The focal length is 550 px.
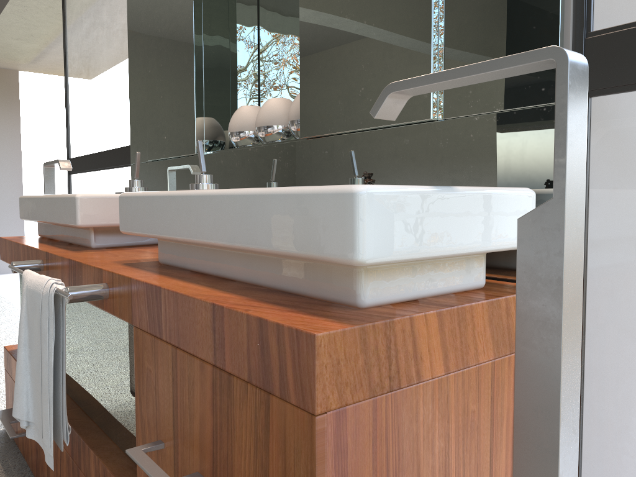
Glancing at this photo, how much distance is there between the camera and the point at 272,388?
610mm

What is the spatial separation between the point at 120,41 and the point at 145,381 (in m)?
7.54

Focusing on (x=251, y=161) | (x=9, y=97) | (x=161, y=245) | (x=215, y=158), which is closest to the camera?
(x=161, y=245)

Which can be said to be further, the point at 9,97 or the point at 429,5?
the point at 9,97

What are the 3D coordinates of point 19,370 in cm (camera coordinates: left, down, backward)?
(65, 30, -120)

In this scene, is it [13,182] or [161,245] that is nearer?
[161,245]

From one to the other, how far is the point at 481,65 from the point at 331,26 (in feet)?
2.18

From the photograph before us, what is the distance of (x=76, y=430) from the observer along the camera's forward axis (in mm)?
1276

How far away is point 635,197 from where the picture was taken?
15.4ft

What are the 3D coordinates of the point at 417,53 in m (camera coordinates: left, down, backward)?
(-0.18, -0.33, -1.00)

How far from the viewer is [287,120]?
1488 millimetres

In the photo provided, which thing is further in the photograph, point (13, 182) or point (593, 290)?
point (13, 182)

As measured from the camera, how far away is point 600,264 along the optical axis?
4757 millimetres

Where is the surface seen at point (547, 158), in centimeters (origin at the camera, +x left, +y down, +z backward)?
(-35, -11, -84)

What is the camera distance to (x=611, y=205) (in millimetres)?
4708

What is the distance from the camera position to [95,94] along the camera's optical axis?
4612 millimetres

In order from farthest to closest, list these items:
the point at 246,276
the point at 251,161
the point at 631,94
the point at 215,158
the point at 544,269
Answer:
the point at 631,94 > the point at 215,158 > the point at 251,161 > the point at 246,276 > the point at 544,269

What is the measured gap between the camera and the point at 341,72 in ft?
3.84

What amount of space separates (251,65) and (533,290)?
1.48m

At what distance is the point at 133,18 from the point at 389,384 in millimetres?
1978

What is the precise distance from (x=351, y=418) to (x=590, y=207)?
4.58 metres

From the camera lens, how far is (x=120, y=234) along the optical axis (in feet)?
5.10

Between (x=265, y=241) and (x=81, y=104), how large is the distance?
4.72 meters
